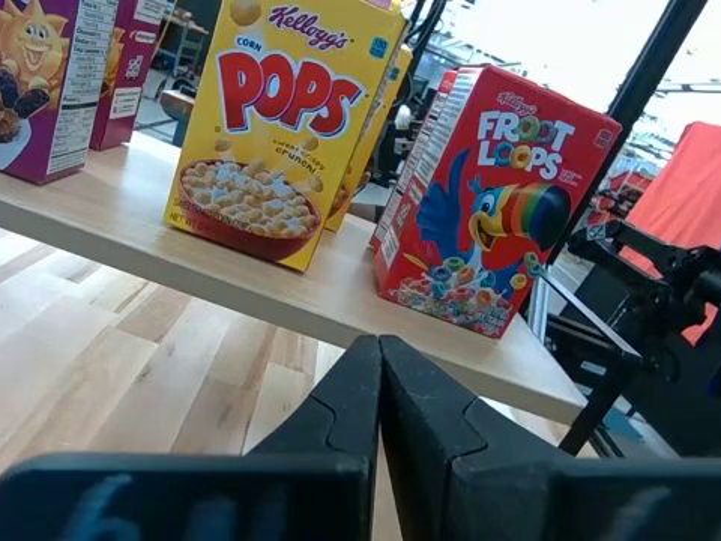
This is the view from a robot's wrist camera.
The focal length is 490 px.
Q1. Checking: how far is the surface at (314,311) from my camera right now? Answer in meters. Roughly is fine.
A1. Around 0.21 m.

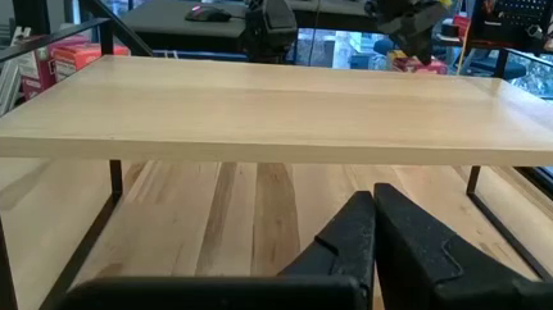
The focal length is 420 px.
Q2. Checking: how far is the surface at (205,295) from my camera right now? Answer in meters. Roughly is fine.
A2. Around 0.04 m.

